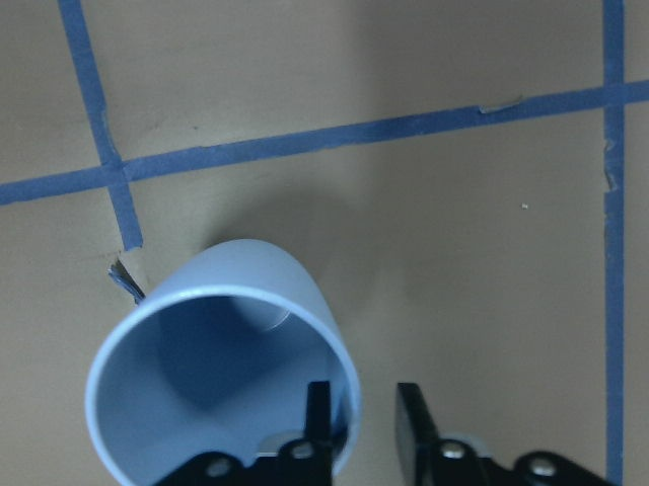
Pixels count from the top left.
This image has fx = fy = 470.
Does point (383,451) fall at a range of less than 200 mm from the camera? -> no
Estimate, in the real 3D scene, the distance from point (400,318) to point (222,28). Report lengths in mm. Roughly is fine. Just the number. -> 164
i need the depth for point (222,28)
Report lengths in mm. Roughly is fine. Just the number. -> 210
